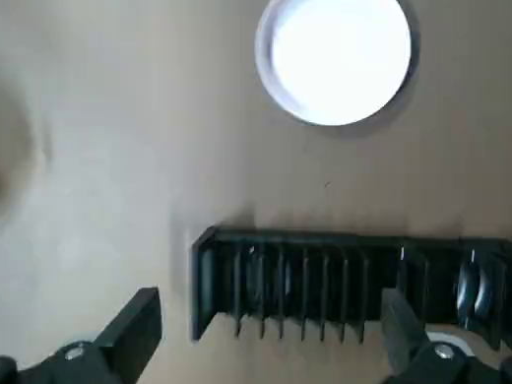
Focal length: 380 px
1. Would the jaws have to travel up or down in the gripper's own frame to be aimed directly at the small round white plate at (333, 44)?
up
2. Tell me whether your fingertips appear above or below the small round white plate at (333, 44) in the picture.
below
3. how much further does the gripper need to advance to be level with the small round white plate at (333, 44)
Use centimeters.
about 34.7 cm
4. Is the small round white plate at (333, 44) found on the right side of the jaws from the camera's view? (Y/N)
Y
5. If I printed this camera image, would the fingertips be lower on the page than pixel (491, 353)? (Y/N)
N
